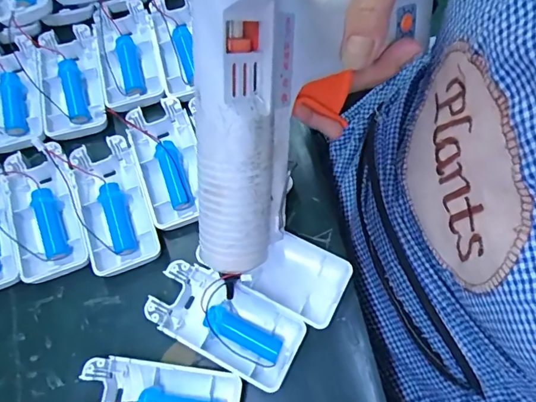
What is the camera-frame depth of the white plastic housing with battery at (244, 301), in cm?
27.1
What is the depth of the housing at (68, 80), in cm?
34.1
